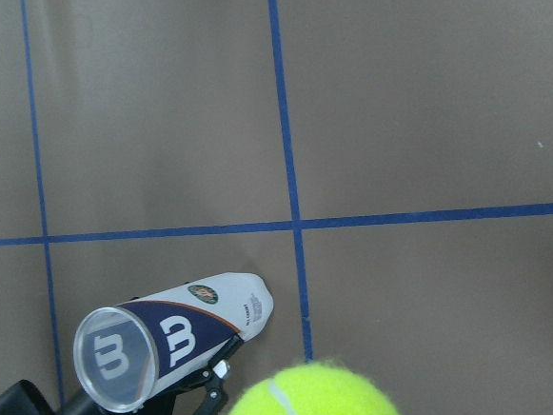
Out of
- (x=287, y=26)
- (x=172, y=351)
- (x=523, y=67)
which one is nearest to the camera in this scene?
(x=172, y=351)

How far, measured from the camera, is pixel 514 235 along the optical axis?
1.320 ft

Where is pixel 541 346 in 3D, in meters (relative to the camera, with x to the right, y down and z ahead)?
(0.241, 0.127, 0.398)

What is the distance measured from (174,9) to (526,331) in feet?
1.733

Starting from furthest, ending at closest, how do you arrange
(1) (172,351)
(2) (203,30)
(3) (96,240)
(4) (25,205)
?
(4) (25,205) > (3) (96,240) > (2) (203,30) > (1) (172,351)

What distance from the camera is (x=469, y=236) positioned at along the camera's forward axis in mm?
418

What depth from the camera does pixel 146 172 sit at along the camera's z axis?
58.3cm

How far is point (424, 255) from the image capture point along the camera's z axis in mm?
437

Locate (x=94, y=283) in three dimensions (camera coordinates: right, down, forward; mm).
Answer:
(-263, 110, 634)

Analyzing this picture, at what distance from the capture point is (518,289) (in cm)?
40.3

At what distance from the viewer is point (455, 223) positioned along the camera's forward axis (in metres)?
0.423

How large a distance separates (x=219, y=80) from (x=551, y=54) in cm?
34.1

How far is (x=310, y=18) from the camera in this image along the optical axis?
474 mm

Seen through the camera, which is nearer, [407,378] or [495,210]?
[495,210]

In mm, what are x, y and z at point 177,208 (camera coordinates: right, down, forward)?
(-127, 2, 564)

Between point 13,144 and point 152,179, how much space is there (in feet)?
0.934

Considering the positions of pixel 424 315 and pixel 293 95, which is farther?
pixel 293 95

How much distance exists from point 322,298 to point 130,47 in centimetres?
40.8

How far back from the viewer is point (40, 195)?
0.673 metres

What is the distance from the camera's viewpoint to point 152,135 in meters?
0.575

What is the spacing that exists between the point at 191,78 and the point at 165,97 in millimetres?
46

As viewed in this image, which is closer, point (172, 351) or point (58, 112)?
point (172, 351)

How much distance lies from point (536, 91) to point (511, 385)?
0.271 m
